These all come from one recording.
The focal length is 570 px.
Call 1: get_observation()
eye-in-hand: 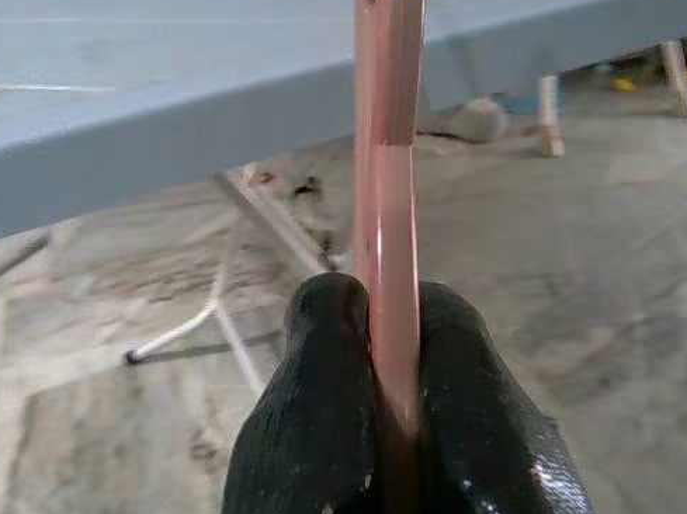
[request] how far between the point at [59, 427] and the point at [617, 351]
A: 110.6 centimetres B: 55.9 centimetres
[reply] A
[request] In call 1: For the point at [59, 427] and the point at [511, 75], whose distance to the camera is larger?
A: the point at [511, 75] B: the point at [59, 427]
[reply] B
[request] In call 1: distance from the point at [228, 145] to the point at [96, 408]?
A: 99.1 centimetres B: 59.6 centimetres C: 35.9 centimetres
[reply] A
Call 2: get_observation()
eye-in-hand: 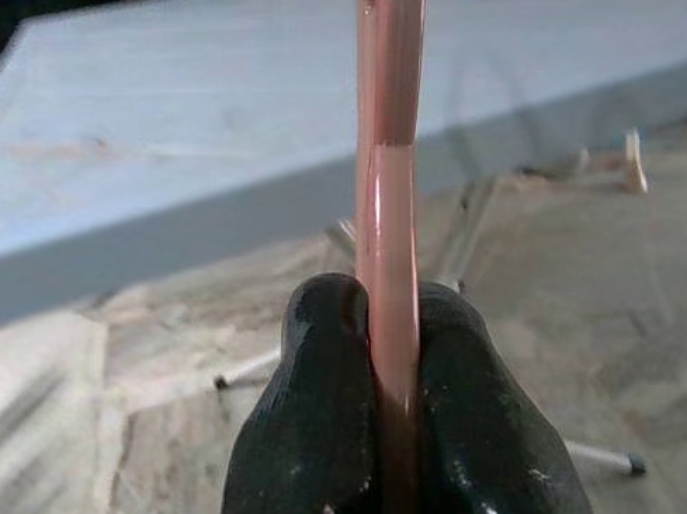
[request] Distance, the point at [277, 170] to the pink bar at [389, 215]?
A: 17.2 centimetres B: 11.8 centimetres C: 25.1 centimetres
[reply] C
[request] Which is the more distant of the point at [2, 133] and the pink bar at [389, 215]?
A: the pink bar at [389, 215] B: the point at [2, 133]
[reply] B
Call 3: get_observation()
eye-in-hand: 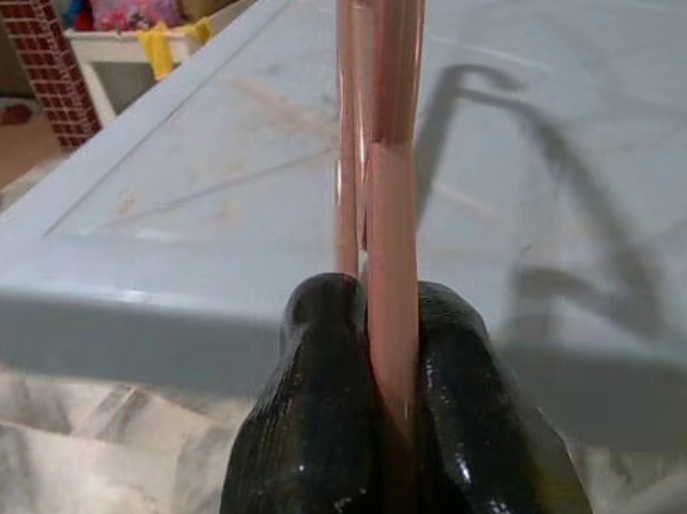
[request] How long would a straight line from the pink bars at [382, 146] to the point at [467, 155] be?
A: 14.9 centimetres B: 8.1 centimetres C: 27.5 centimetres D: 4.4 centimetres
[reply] A
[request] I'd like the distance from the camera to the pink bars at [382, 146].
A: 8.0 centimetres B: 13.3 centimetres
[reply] A
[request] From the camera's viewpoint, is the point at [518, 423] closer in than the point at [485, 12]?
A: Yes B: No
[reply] A
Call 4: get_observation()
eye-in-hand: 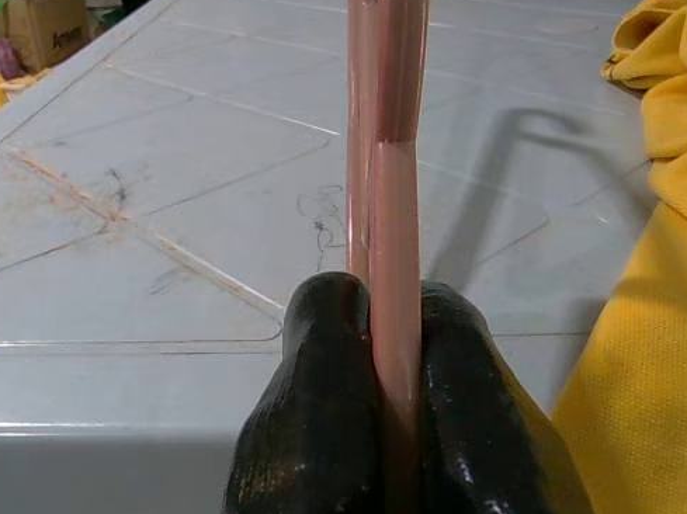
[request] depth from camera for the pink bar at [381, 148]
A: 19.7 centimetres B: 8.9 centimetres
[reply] B
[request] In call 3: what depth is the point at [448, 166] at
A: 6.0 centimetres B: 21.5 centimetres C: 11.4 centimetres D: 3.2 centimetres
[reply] B
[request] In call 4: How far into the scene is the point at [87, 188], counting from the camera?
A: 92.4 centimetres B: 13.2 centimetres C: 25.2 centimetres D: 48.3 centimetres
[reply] C
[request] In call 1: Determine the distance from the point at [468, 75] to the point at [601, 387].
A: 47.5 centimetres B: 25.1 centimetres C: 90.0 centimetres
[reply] C
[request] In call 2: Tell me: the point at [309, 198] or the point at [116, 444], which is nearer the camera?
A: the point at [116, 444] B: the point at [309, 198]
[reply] B
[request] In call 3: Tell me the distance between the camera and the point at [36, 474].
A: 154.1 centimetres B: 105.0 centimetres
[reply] B
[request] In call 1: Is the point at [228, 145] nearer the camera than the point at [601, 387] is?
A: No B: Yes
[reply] B
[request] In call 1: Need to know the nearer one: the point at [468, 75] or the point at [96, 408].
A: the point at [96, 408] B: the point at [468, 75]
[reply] B
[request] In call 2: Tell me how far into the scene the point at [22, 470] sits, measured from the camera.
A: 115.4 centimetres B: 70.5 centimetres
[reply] A
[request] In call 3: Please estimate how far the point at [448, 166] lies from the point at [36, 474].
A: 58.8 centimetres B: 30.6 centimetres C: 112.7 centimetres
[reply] C
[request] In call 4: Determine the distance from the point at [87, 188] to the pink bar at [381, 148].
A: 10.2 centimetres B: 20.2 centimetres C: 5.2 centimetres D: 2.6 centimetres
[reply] B
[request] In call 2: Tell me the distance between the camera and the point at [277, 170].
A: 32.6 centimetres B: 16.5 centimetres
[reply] A
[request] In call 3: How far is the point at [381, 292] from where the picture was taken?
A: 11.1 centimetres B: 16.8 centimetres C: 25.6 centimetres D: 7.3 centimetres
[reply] D
